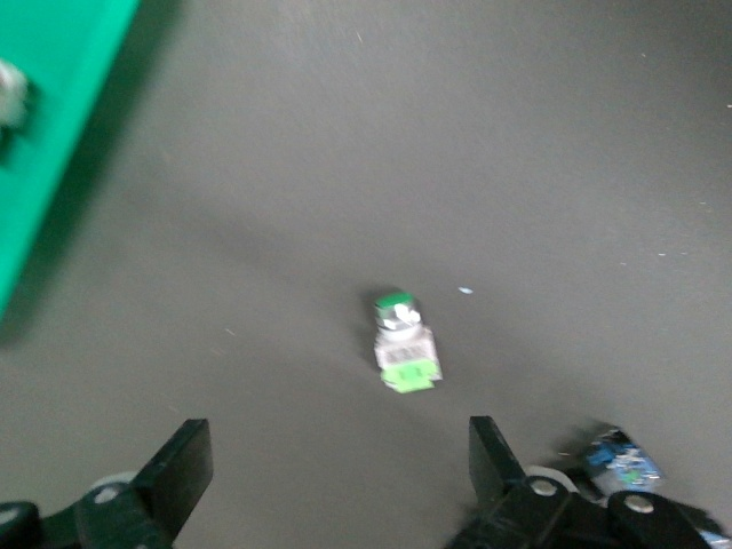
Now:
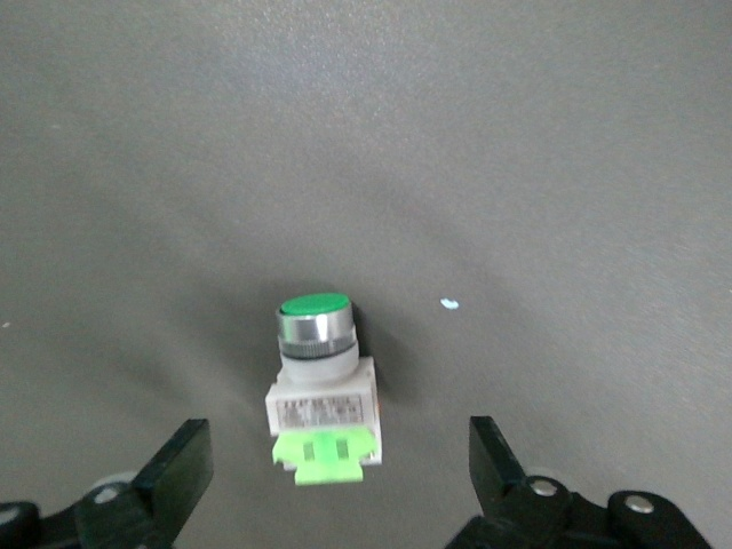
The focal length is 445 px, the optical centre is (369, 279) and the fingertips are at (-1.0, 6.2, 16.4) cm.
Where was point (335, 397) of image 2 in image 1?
[412, 346]
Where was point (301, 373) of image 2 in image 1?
[392, 336]
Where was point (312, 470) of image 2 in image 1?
[405, 385]
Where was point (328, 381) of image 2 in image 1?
[408, 339]
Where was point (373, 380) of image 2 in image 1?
[432, 337]
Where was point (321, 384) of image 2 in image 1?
[404, 341]
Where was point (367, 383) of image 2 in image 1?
[429, 338]
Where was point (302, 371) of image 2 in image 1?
[393, 335]
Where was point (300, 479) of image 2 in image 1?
[399, 390]
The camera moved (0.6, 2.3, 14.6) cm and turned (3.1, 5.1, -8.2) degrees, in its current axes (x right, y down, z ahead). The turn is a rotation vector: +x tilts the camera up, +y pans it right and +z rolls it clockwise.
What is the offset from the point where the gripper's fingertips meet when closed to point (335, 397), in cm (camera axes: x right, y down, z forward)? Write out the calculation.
Same point in image 1: (412, 346)
Lens distortion: small
Without the rotation = (412, 346) rotated by (-3.1, -5.1, 8.2) degrees = (361, 373)
Shift in x = 361 − 335 = 26 px
Pixels from centre = 361 − 369 = -8 px
Depth = (focal length × move right − pixels from centre × move ahead) / shift = (445 × 0.6 − (-8) × 14.6) / 26 = (267 − (-116.8)) / 26 = 383.8 / 26 = 14.8 cm
Right of the camera = (x − centre x) × depth / focal length = (335 − 369) × 14.8 / 445 = -1.1 cm
Down from the camera = (y − centre y) × depth / focal length = (397 − 279) × 14.8 / 445 = 3.9 cm
From the fingertips = (right, down, depth) − fingertips = (-1.1, 3.9, 14.8) − (-1.0, 6.2, 16.4) = (-0.1, -2.3, -1.6) cm
Between the fingers? no
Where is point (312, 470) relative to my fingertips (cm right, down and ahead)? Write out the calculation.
Same point in image 1: (405, 385)
Lens distortion: small
Without the rotation = (405, 385) rotated by (-3.1, -5.1, 8.2) degrees = (348, 412)
Shift in y = 412 − 470 = -58 px
Pixels from centre = 412 − 279 = 133 px
Depth = (focal length × move down − pixels from centre × move ahead) / shift = (445 × 2.3 − 133 × 14.6) / (-58) = (1023.5 − 1941.8) / (-58) = -918.3 / (-58) = 15.8 cm
Right of the camera = (x − centre x) × depth / focal length = (312 − 369) × 15.8 / 445 = -2.0 cm
Down from the camera = (y − centre y) × depth / focal length = (470 − 279) × 15.8 / 445 = 6.8 cm
From the fingertips = (right, down, depth) − fingertips = (-2.0, 6.8, 15.8) − (-1.0, 6.2, 16.4) = (-1.0, 0.6, -0.6) cm
Between the fingers? yes
